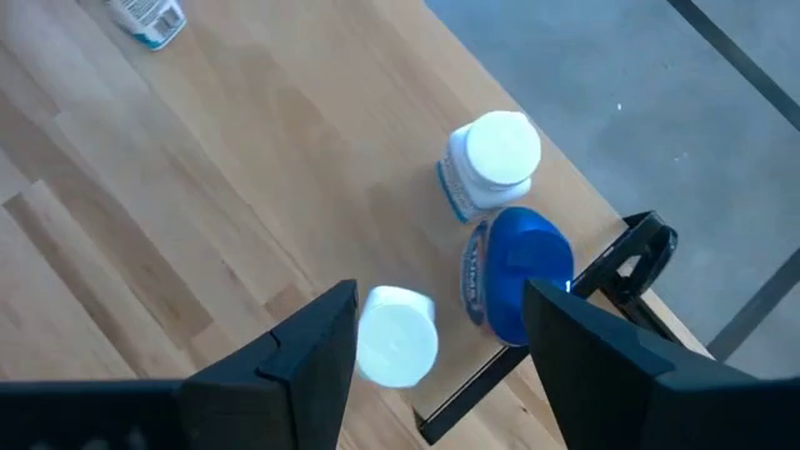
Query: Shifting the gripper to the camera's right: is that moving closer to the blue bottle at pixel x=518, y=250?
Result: yes
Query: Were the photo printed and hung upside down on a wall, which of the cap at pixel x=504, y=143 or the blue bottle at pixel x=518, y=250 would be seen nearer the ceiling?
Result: the blue bottle
